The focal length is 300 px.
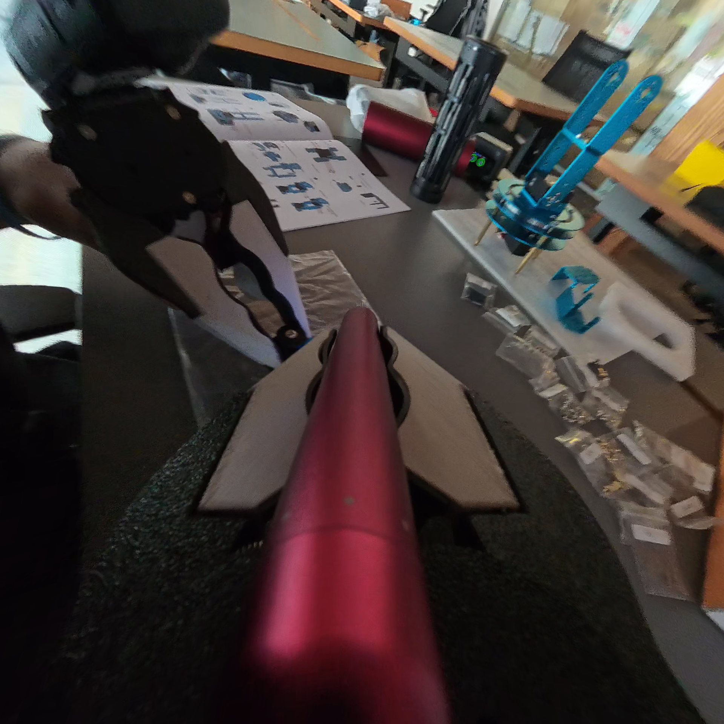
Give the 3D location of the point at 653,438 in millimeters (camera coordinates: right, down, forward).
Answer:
(290, 76, 302)

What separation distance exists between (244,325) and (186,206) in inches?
2.70

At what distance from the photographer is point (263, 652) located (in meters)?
0.041

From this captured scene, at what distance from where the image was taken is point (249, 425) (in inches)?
3.26

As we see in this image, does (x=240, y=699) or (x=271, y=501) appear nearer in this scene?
(x=240, y=699)

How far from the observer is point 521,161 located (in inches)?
62.68

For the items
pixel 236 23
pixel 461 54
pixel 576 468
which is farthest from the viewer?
pixel 236 23

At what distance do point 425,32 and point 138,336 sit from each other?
8.347 ft

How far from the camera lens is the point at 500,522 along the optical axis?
60 mm

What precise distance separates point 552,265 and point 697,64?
168.98 inches

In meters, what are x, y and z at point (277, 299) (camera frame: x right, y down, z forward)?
(-0.056, -0.042, 0.203)

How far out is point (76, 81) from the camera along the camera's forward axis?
119 millimetres

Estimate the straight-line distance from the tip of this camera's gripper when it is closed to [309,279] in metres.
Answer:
0.184

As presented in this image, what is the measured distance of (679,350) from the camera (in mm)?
389

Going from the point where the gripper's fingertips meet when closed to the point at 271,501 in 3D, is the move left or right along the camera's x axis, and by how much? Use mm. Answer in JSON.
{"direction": "left", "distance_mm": 18}

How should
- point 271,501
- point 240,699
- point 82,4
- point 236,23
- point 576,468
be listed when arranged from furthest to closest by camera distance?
point 236,23 > point 576,468 > point 82,4 > point 271,501 > point 240,699

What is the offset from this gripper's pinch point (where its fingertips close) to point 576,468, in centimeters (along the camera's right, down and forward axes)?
(18.5, 10.7, 10.9)

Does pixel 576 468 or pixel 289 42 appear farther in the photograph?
pixel 289 42

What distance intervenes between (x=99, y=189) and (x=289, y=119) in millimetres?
484

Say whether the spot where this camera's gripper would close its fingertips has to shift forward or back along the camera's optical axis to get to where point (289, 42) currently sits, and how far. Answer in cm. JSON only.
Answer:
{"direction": "forward", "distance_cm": 70.1}

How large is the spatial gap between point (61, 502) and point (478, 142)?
2.440 ft

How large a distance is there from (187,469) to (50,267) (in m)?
1.573

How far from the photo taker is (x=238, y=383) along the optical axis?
0.747 ft

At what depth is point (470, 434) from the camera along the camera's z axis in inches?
3.12

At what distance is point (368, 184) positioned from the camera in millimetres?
472

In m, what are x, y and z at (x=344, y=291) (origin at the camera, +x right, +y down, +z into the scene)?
(-0.018, -0.074, 0.316)
